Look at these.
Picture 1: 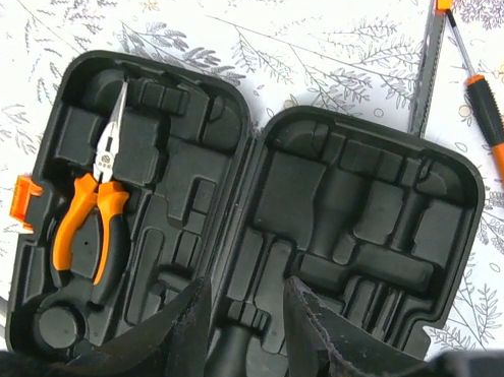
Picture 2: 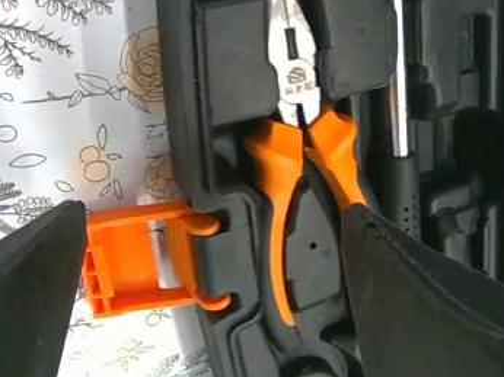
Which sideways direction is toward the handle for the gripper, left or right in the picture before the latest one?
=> Left.
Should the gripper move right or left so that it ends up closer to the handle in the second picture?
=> Right.
